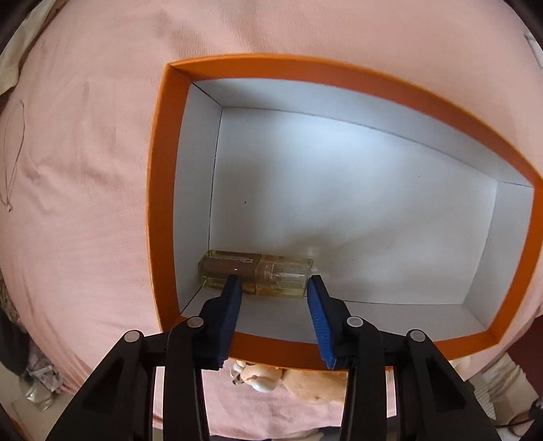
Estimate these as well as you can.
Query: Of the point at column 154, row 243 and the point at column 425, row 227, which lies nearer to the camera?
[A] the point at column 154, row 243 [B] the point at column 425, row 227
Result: A
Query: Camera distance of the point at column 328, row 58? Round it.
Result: 5 inches
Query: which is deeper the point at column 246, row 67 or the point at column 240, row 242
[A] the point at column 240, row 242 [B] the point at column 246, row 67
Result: A
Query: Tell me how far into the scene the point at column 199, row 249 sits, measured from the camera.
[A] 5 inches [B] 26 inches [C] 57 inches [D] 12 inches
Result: A
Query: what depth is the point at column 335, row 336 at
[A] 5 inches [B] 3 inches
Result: B
